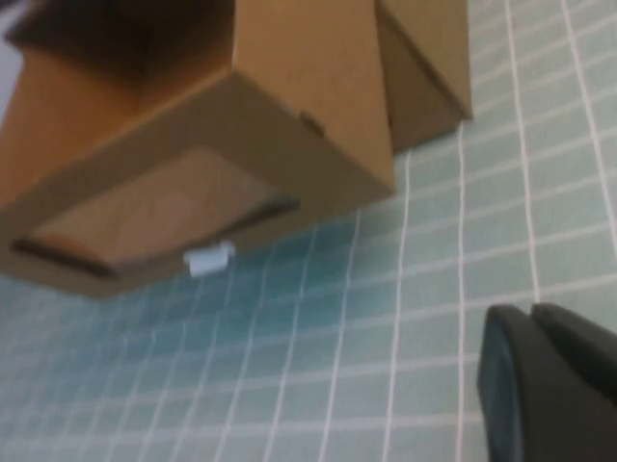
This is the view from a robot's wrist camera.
[request] Is the shoe box at [289, 106] more distant from the camera than 44 centimeters? Format: JSON
[reply] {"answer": false}
[request] what depth is point [372, 104] at
Use centimetres. No need to be exact. Format: JSON
[reply] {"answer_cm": 31}
[request] Is point [512, 119] less than 98 centimeters out from the lens? Format: JSON
[reply] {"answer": true}
[request] What's the distance to point [227, 155] from the camera position? Use centimetres. No need to be exact. Format: JSON
[reply] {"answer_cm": 27}
[request] How far is point [334, 265] from where the picture was taken? Use centimetres. No need to be exact. Format: JSON
[reply] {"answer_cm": 45}
[request] depth from camera for point [214, 435]
Use centimetres. No need to be exact. Format: JSON
[reply] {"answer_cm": 42}
